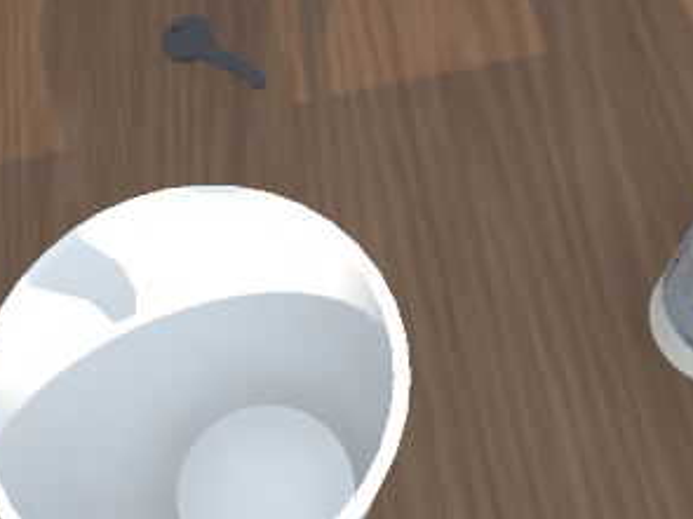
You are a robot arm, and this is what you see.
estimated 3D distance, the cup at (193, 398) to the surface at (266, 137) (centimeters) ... 11.6
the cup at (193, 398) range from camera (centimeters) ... 24.5
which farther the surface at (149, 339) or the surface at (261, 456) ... surface at (261, 456)
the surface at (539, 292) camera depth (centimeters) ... 28.1
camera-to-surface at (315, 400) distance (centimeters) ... 24.9
